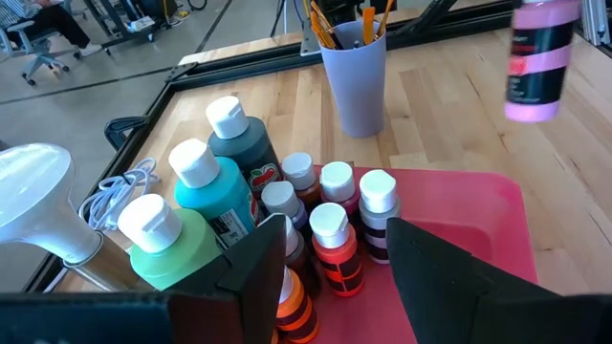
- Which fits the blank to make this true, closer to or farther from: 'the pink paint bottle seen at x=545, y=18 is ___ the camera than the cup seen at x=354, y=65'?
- Closer to.
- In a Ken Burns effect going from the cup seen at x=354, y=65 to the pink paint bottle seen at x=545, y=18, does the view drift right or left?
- Right.
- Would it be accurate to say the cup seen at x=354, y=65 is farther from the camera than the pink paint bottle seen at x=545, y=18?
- Yes.
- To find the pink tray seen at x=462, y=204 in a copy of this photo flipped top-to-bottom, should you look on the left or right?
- Right.
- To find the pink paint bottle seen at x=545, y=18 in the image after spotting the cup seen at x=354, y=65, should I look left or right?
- Right.
